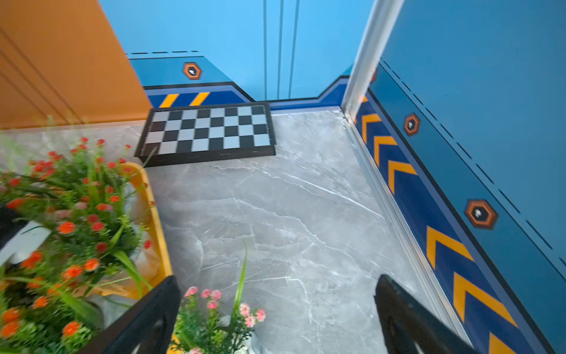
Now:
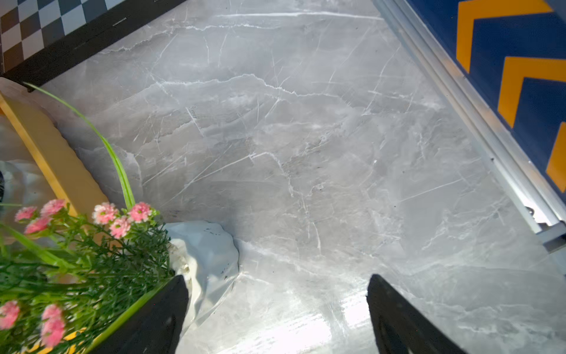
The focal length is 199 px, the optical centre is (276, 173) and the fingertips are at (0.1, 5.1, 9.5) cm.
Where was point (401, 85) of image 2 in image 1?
[392, 265]
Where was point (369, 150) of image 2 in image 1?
[368, 305]
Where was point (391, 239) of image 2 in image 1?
out of view
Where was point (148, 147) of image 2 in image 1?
[214, 242]
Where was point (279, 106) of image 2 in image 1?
[313, 248]
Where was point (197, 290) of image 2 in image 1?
out of view
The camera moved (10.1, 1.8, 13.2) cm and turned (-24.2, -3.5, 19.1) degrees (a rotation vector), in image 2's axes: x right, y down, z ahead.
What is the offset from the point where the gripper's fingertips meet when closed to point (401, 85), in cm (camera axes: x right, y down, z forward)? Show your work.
Match in image 1: (392, 265)
Lens distortion: small, but non-square pixels can throw off triangulation
Depth ≈ 23.4 cm
Right of the camera ≈ 14.7 cm
Down from the camera ≈ -9.6 cm
From the fingertips = (right, down, depth) - fingertips = (14.7, -9.6, 23.4) - (0.1, 5.1, 9.5) = (14.6, -14.7, 13.9) cm
If I closed now, would that point be between the fingertips? no
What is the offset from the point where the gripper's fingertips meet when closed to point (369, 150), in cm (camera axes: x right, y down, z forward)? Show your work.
Match in image 1: (368, 305)
Lens distortion: small, but non-square pixels can throw off triangulation
Depth ≈ 22.6 cm
Right of the camera ≈ 10.5 cm
Down from the camera ≈ -2.4 cm
From the fingertips = (right, down, depth) - fingertips = (10.5, -2.4, 22.6) - (0.1, 5.1, 9.5) = (10.4, -7.5, 13.1) cm
If I closed now, would that point be between the fingertips? no
